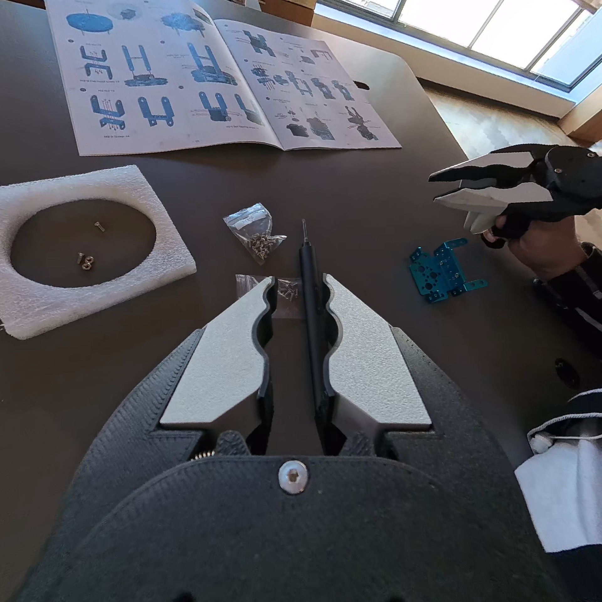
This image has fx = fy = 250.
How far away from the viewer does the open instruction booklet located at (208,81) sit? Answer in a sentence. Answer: Its depth is about 30.6cm.
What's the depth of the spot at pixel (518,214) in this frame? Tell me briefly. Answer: Around 25.4cm.
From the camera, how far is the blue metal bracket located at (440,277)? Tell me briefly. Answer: Depth: 28.3cm.
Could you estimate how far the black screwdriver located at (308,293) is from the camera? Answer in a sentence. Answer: The black screwdriver located at (308,293) sits about 22.3cm away.
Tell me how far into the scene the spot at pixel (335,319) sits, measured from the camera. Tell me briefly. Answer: Roughly 10.0cm from the viewpoint.
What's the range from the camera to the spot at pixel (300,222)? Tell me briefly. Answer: Around 27.2cm.
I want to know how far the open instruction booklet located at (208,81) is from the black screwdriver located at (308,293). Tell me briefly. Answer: 29.6cm
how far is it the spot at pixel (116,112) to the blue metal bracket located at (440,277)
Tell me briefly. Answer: Close to 38.4cm.
